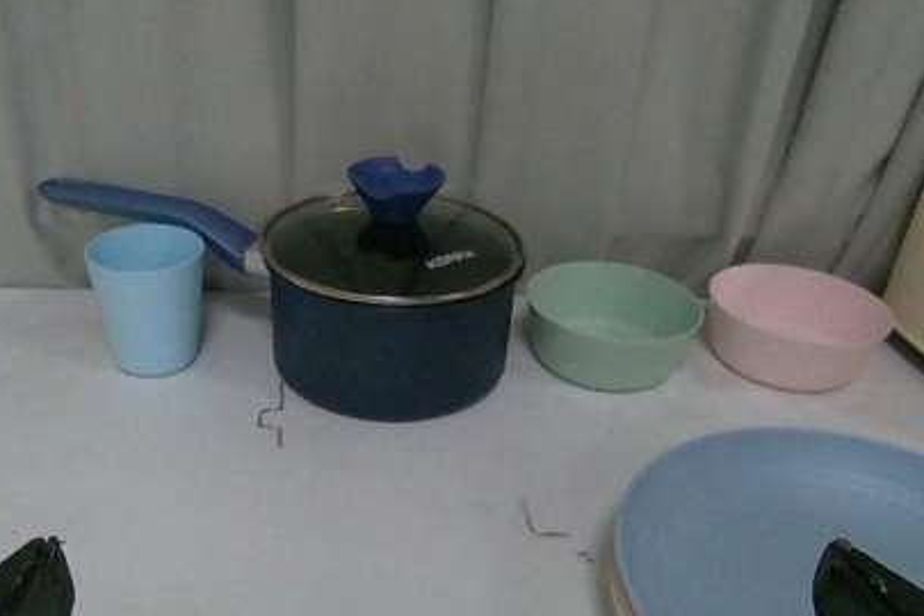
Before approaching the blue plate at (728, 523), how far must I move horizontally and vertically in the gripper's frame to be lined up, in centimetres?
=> You'd move 19.5 centimetres to the right and 24.3 centimetres down.
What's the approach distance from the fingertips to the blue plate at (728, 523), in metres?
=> That'd be 0.288 metres.
